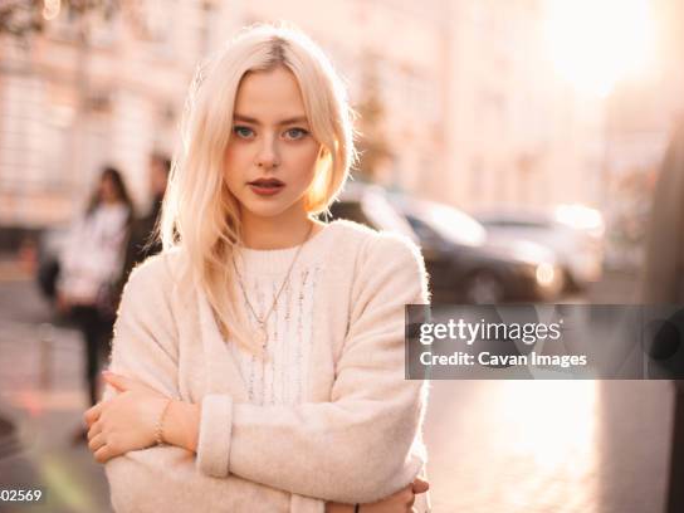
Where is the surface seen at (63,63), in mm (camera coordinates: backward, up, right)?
(-19305, 4011, -5787)

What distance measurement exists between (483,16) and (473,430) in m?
30.2

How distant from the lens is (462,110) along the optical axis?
33.2 meters

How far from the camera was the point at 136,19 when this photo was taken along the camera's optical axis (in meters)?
5.70

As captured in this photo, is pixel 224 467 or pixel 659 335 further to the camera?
pixel 659 335

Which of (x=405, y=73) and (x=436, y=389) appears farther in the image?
(x=405, y=73)

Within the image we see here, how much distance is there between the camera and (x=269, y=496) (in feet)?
5.26

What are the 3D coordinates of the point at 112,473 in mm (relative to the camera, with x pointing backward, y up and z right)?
(-1647, -384, -407)

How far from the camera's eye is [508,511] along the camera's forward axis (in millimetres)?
4408

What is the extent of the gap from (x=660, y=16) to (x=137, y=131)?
19.7 meters

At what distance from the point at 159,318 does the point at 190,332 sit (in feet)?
0.22

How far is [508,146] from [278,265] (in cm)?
3717

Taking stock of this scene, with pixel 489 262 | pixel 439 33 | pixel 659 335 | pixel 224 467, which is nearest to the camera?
pixel 224 467

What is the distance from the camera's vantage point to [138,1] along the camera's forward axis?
6.09m

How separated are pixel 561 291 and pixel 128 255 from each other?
12.4 meters

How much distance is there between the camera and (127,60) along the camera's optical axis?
2066 cm

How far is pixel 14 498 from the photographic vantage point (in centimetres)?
242

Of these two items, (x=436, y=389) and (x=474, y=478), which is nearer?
(x=474, y=478)

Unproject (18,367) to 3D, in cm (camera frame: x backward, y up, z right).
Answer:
(-813, -97, -283)

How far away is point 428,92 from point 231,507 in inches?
1168

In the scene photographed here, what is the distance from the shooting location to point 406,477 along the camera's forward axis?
1652mm

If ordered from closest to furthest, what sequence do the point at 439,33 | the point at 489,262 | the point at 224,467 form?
1. the point at 224,467
2. the point at 489,262
3. the point at 439,33

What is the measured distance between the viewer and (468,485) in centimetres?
463
